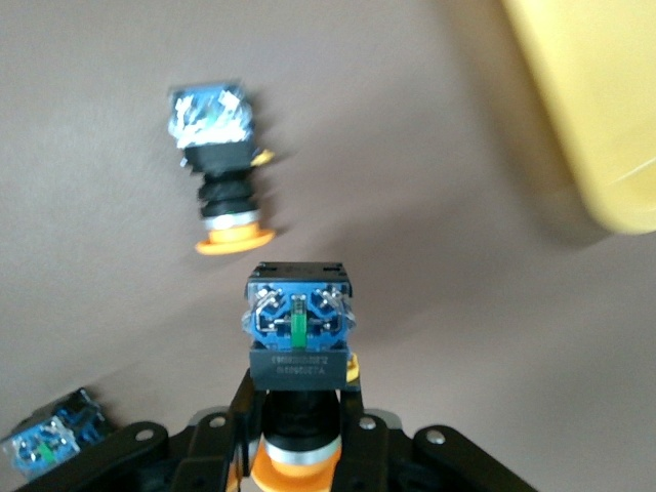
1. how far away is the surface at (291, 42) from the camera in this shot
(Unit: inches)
7.9 inches or so.
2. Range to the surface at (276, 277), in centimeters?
Somewhere near 13.3 centimeters.
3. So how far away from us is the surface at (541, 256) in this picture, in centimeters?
About 23.9 centimeters from the camera.
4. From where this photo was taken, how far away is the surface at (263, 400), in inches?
I'd say 5.7 inches.
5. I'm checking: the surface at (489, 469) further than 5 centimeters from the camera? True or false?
True.
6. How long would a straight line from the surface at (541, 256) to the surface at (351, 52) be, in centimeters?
Looks like 16.2 centimeters.
